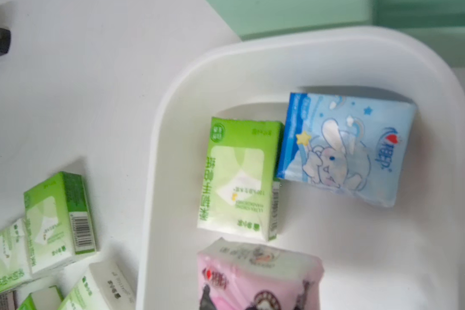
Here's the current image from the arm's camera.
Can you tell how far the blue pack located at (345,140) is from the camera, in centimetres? 16.4cm
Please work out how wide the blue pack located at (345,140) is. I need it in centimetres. 6.8cm
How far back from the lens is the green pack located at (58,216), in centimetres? 24.5cm
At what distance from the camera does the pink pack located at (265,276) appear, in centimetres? 8.9cm
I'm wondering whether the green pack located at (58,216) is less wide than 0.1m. yes
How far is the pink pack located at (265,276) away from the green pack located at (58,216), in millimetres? 236mm
